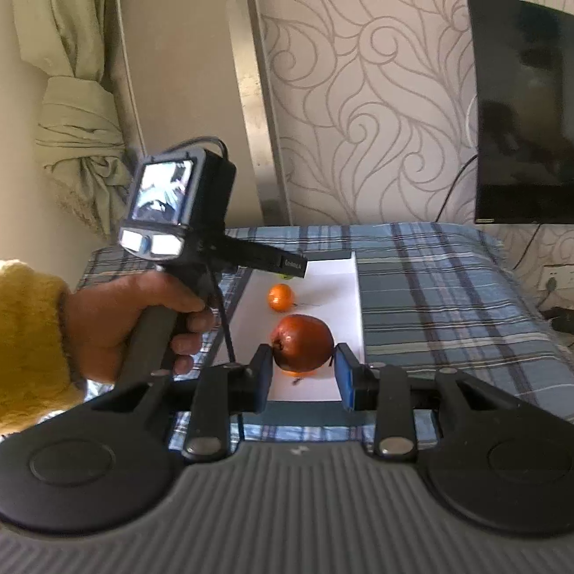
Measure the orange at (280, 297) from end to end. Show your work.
True span ≈ 4.0 cm
Opposite edges: (280, 283), (280, 312)
Span in the image = 312 - 283 = 29 px
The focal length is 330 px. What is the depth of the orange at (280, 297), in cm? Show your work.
Distance = focal length × true span / span in the image = 330 × 4.0 / 29 = 45.5 cm
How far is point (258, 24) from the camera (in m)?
0.574
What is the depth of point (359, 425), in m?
0.291
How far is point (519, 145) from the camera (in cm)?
56.0
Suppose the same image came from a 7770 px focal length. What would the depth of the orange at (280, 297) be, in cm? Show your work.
Distance = focal length × true span / span in the image = 7770 × 4.0 / 29 = 1071.7 cm
